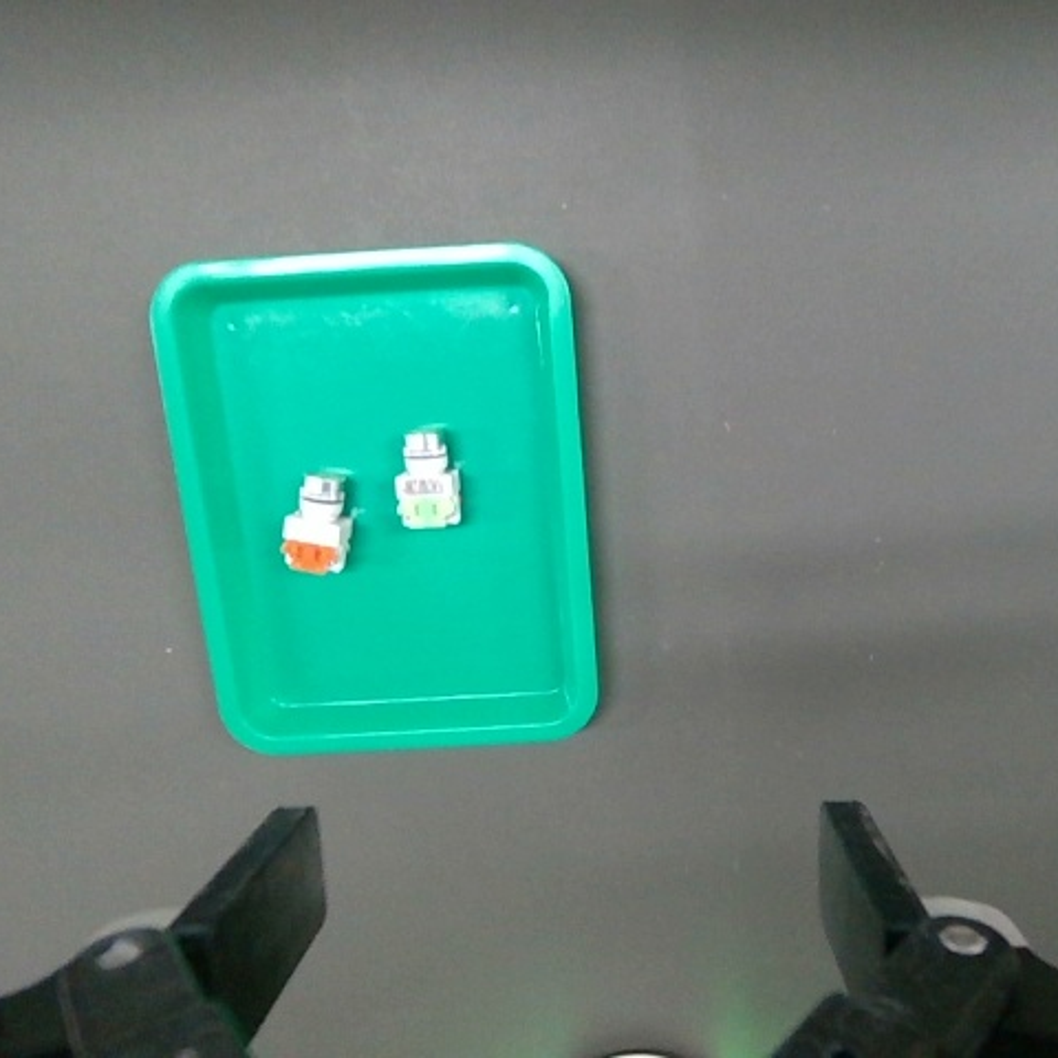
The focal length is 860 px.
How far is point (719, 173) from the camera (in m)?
0.536
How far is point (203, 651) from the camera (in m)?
0.609
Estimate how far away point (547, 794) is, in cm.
63.6
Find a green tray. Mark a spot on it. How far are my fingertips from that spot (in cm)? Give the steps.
Where the fingertips would meet: at (574, 861), depth ≈ 16.4 cm
Green tray: at (300, 364), depth ≈ 56.3 cm
Forward = object depth - fingertip depth = 56.3 - 16.4 = 39.9 cm
Right of the fingertips ≈ -20.6 cm
Down from the fingertips ≈ -17.7 cm
Distance = √(forward² + right² + down²) = √(39.9² + (-20.6)² + (-17.7)²) = 48.3 cm
